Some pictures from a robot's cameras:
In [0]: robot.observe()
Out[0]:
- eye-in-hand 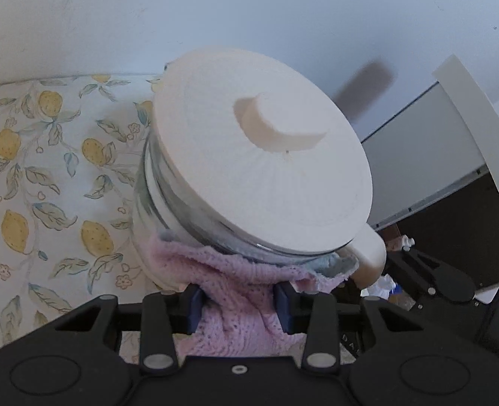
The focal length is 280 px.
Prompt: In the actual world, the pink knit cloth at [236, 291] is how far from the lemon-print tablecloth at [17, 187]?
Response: ~25.2 cm.

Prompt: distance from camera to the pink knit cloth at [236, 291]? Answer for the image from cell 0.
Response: ~11.7 cm.

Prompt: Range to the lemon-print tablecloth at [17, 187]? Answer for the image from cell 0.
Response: ~20.8 cm.

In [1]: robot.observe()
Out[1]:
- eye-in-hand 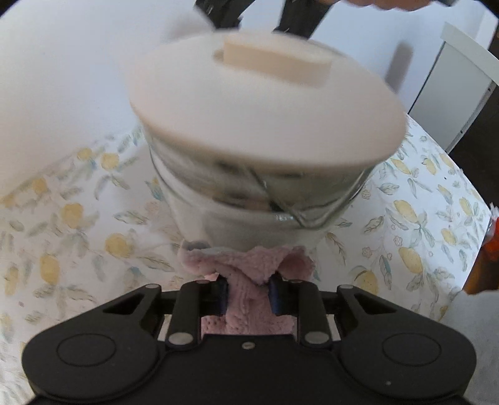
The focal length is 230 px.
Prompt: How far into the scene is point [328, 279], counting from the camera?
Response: ~22.2 cm.

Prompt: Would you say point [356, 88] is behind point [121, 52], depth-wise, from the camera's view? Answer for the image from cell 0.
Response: Yes.

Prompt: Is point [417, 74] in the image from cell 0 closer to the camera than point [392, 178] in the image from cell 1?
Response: No.

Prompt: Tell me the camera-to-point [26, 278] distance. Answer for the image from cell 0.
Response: ~18.5 cm.

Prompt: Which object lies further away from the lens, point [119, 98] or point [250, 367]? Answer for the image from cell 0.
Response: Point [119, 98].

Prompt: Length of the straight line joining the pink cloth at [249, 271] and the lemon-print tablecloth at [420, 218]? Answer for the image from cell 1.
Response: ~29.8 cm.

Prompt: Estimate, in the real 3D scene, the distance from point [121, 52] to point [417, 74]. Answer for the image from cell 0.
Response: ~68.0 cm.

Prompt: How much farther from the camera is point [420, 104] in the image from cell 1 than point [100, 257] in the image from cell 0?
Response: 26.8 cm.

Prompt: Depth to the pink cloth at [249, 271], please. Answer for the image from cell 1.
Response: ~11.3 cm.

